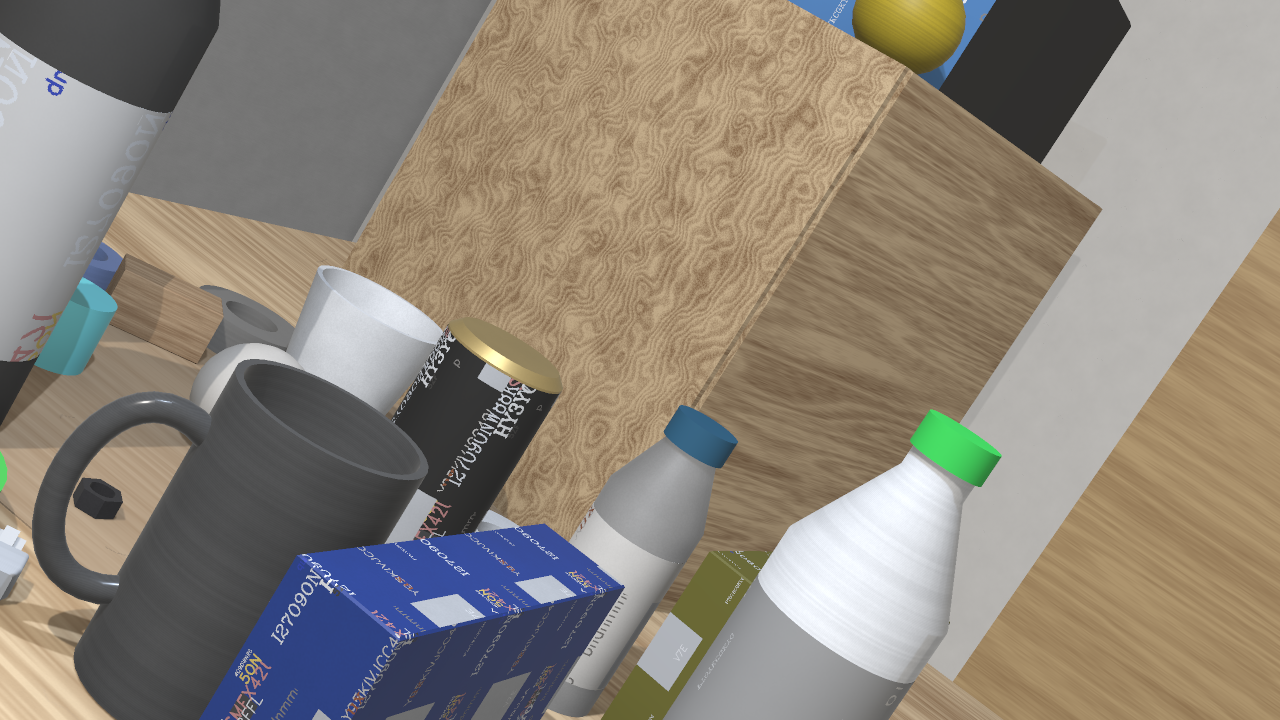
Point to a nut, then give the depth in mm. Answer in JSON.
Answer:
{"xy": [97, 498], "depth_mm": 640}

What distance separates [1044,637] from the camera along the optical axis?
2.185 meters

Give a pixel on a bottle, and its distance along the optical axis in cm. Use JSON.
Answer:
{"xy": [644, 541], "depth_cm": 70.6}

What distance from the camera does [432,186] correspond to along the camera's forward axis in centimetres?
103.2

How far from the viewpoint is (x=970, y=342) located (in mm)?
976

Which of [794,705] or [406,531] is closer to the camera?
[794,705]

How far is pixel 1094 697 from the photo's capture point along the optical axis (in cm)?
215.5

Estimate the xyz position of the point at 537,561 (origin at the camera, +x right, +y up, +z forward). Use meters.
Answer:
(-0.036, -0.071, 0.583)

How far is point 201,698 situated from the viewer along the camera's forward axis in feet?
1.718

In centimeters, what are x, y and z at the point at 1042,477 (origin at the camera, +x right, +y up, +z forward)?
(75.4, -22.0, 310.6)

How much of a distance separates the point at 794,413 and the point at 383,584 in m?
0.452

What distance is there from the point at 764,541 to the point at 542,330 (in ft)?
0.578

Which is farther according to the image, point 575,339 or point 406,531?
point 575,339

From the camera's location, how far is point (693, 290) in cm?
87.6

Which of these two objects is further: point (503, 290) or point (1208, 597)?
point (1208, 597)

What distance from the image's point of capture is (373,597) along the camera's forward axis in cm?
47.5

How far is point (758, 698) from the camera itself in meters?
0.578

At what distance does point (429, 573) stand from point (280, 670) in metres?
0.060

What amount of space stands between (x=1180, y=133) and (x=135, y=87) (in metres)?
2.777
